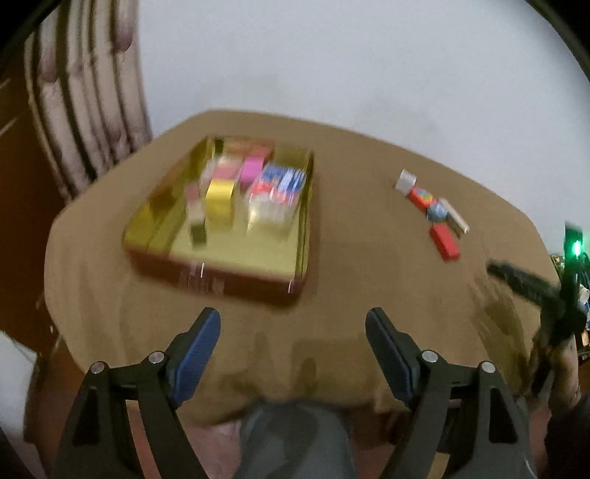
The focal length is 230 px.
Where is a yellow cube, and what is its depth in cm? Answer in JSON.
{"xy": [220, 193], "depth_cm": 26.9}
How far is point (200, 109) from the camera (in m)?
0.616
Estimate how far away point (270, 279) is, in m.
0.187
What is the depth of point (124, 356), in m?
0.167
